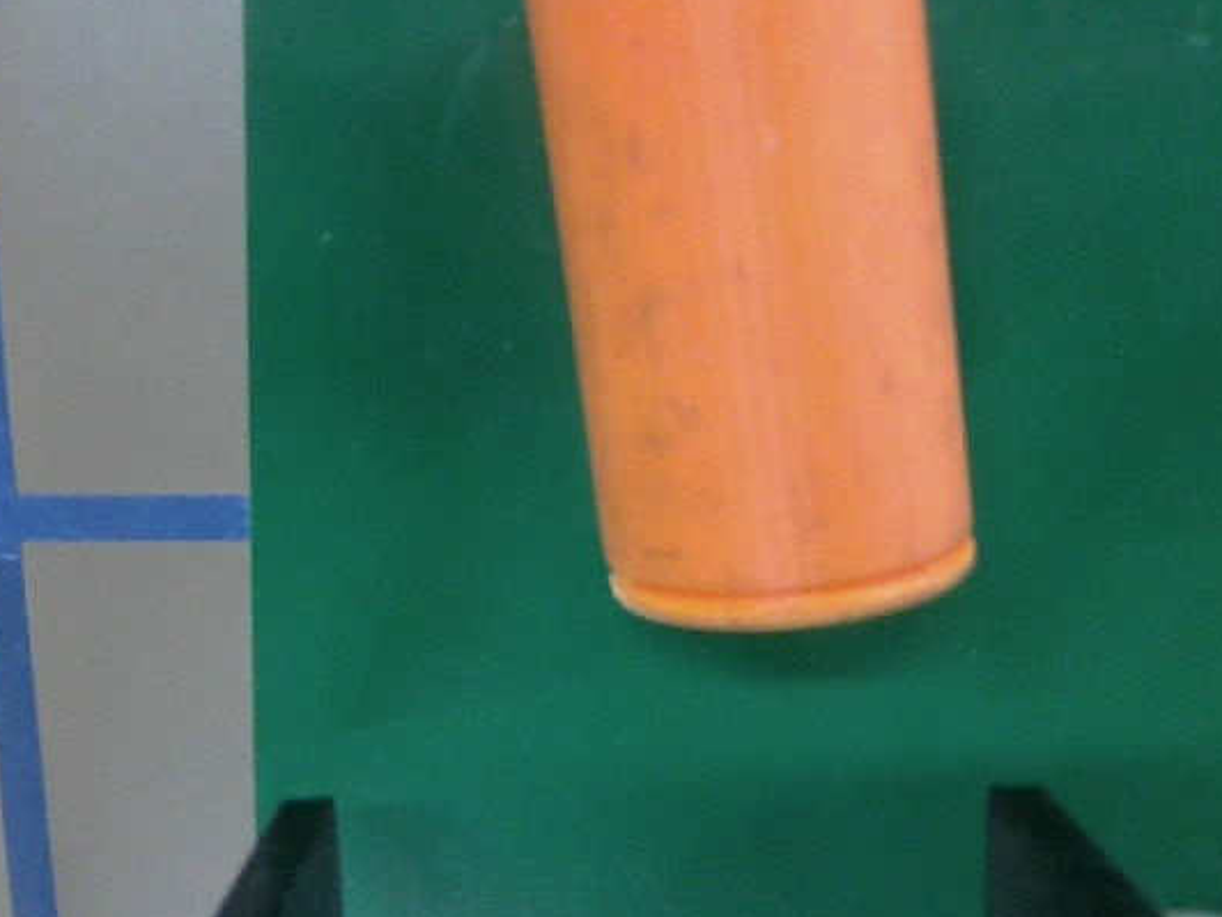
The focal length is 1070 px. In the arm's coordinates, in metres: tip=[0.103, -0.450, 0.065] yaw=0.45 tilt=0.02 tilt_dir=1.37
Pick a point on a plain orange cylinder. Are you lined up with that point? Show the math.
Plain orange cylinder: at (733, 51)
Where the gripper would land: (655, 816)
Error right in the image ≈ 0.007 m
Error up in the image ≈ 0.104 m
Image right, in the arm's axes = (cos(yaw), sin(yaw)) = (cos(0.45), sin(0.45)) = (0.900, 0.435)
Image up, in the arm's axes = (-sin(yaw), cos(yaw)) = (-0.435, 0.900)
Move = error right × image right + error up × image up = 0.007 × (0.900, 0.435) + 0.104 × (-0.435, 0.900) = (-0.039, 0.097) m
New position = tip + move = (0.103, -0.450) + (-0.039, 0.097) = (0.064, -0.353) m
Distance to move = √((-0.039)² + 0.097²) = 0.105 m
Lined up (within 0.02 m)? 0.105 ≥ 0.02, so no
